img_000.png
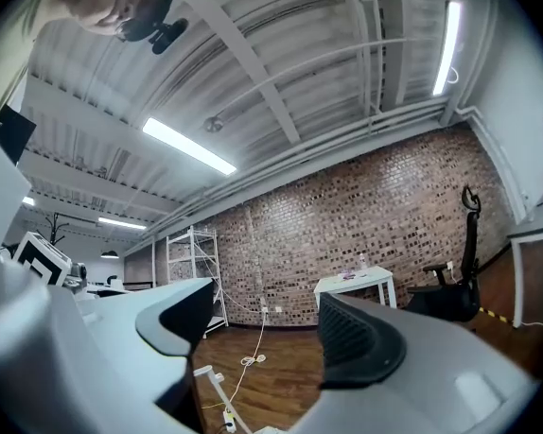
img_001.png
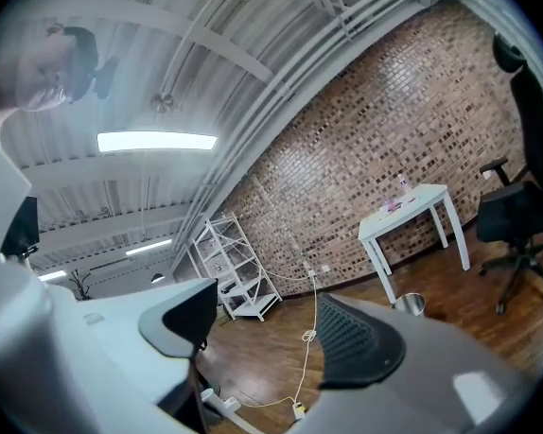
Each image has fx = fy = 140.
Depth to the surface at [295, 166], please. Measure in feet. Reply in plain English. I'd estimate 6.2 ft.
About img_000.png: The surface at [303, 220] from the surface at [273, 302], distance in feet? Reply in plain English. roughly 4.5 ft
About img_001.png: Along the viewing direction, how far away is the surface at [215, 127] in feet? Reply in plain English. Somewhere near 6.1 ft.
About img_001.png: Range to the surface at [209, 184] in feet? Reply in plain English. About 8.0 ft from the camera.
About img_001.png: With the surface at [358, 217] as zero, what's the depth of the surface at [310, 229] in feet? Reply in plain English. 1.3 ft, approximately.
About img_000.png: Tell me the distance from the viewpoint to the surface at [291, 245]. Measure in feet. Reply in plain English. The camera is 7.2 ft from the surface at [291, 245].
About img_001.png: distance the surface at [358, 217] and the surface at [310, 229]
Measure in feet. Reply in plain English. Close to 2.2 ft.
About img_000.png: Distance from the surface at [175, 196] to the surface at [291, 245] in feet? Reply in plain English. Around 9.6 ft.
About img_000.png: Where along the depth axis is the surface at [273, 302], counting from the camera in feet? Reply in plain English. Its depth is about 6.9 ft.
